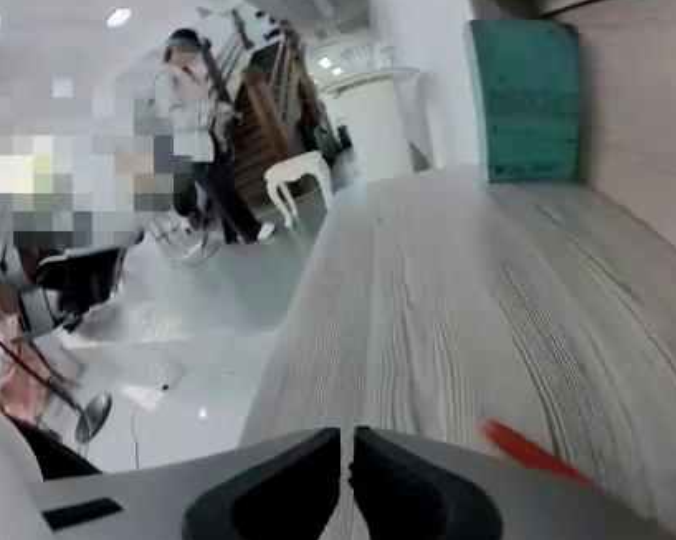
less depth (the red pen located at (539, 454) vs the pale wood desk located at (473, 286))	The red pen
less depth (the surface at (177, 400) vs the surface at (323, 355))	The surface at (323, 355)
less depth (the surface at (447, 144) vs the surface at (138, 240))	The surface at (138, 240)
less depth (the surface at (557, 459) vs the surface at (278, 198))	The surface at (557, 459)
the surface at (412, 286) depth value	22 cm
